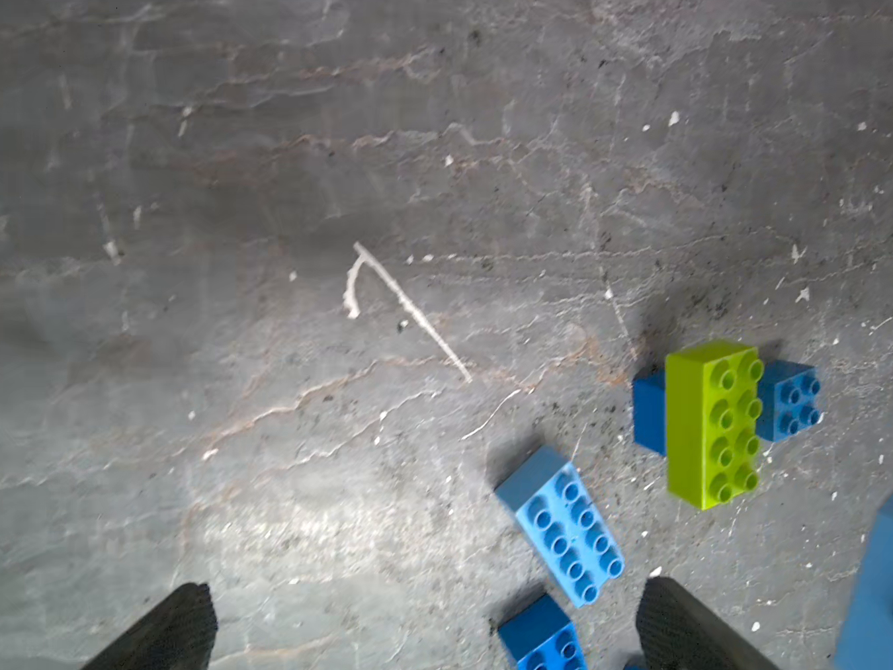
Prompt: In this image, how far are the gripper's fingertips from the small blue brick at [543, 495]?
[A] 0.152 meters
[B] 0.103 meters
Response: B

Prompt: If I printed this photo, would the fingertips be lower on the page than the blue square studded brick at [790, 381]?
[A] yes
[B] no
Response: A

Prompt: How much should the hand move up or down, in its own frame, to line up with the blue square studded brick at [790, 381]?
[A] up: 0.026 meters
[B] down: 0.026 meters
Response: B

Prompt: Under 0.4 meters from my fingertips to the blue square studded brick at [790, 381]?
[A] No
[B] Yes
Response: B

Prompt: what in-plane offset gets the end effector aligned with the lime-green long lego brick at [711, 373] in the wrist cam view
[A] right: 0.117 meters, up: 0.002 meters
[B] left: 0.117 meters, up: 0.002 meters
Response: A

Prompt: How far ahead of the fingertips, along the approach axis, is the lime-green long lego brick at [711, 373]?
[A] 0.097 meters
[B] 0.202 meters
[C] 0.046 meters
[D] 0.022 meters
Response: A

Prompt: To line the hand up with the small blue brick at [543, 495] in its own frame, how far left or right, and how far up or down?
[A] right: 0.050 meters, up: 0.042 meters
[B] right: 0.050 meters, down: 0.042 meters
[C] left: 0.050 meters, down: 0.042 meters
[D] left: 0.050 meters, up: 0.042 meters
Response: B

